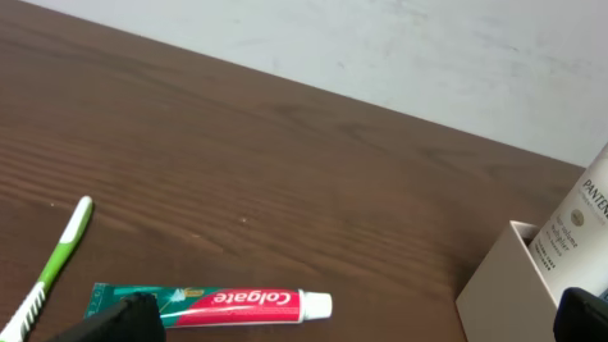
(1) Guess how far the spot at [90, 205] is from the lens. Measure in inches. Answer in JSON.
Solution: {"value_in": 12.5}
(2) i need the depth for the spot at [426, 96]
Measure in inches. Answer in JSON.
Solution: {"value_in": 23.7}
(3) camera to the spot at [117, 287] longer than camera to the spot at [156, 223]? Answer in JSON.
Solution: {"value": false}
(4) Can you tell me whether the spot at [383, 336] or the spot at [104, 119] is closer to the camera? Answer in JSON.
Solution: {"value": "spot at [383, 336]"}
